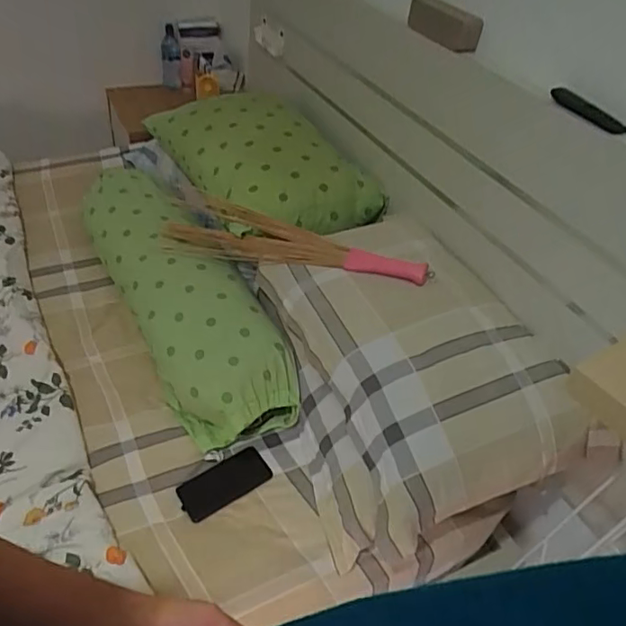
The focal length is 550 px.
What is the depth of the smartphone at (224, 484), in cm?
98.7
